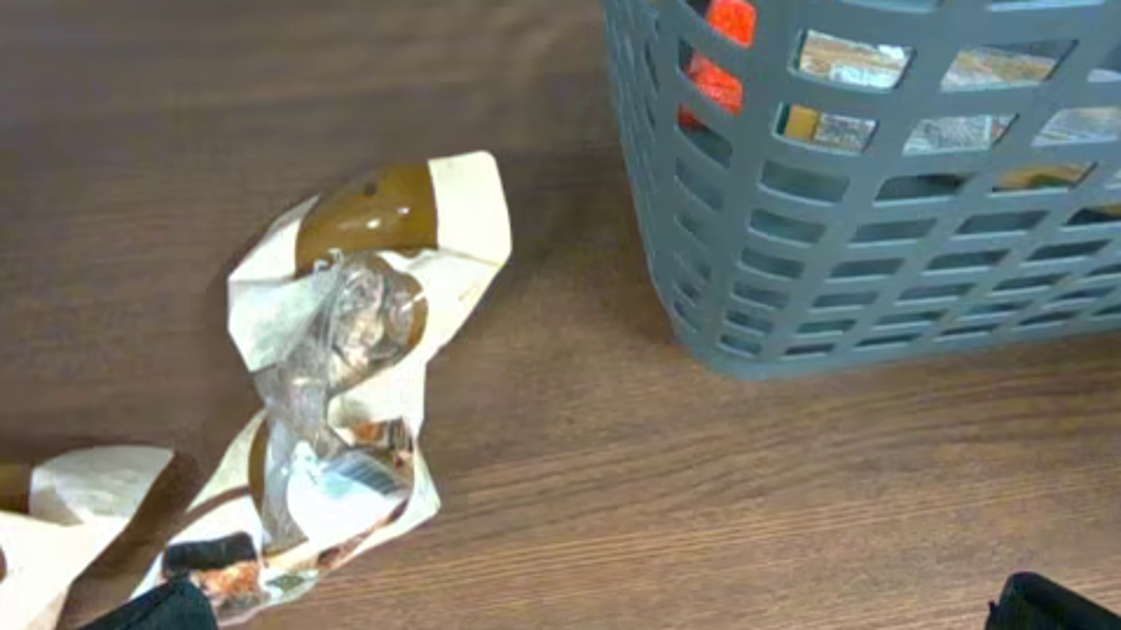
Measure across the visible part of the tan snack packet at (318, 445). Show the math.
Physical size ≈ 19.6 cm
Edges: (272, 605), (399, 166)
Size in pixels = √((399 - 272)² + (605 - 166)²) = 457 px
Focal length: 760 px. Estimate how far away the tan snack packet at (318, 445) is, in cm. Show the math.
Distance = focal length · physical size / size in pixels = 760 · 19.6 / 457 = 32.6 cm
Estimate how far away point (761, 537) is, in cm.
32.8
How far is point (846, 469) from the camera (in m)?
0.34
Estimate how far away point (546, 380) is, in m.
0.36
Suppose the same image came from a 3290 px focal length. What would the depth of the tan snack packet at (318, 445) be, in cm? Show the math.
Distance = focal length · physical size / size in pixels = 3290 · 19.6 / 457 = 141.1 cm
